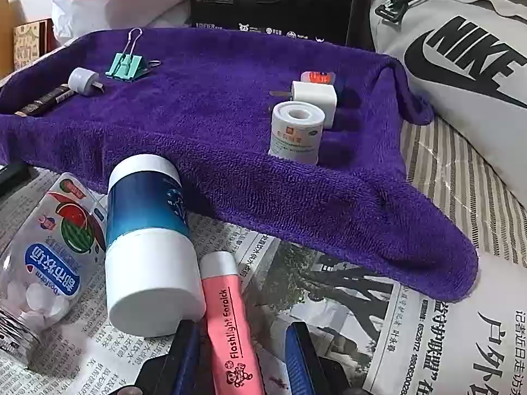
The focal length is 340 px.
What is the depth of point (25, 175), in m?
0.190
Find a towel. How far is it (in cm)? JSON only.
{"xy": [200, 110], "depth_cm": 22.9}
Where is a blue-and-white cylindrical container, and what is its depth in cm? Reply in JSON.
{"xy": [151, 263], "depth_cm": 10.6}
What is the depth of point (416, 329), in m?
0.125
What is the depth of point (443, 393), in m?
0.106
